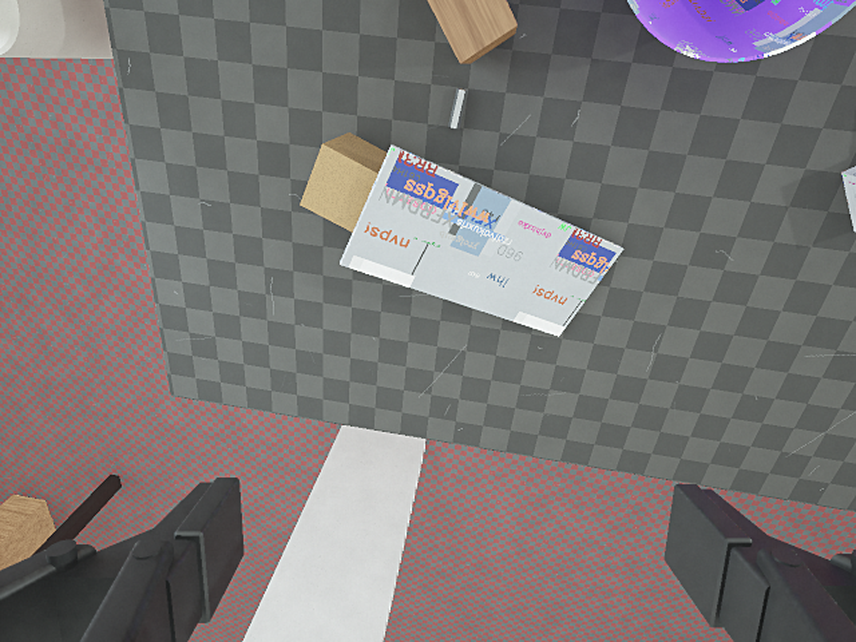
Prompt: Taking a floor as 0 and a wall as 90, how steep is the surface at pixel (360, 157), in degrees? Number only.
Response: 89

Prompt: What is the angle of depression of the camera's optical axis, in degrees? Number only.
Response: 62

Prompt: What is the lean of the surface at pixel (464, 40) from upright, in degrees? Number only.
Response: 90

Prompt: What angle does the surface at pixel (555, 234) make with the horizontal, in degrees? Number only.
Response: 21

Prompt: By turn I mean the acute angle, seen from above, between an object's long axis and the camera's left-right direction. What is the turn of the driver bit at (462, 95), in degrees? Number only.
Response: 77

